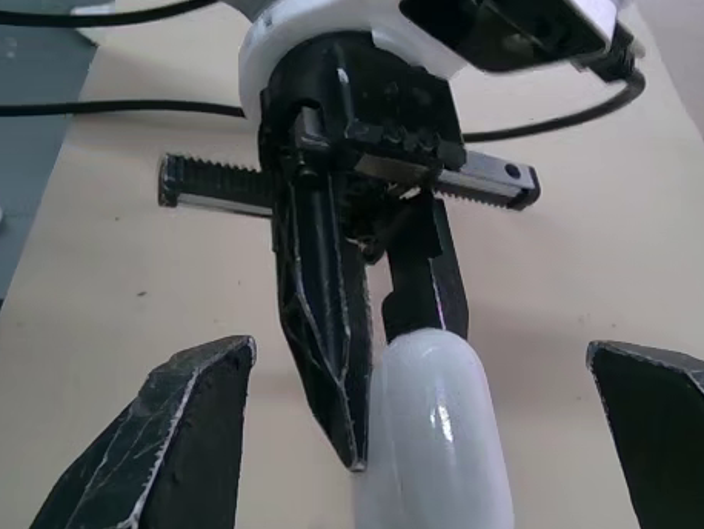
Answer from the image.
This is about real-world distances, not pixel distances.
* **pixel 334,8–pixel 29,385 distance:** 7 inches
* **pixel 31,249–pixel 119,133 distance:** 3 inches
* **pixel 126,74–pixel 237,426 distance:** 11 inches
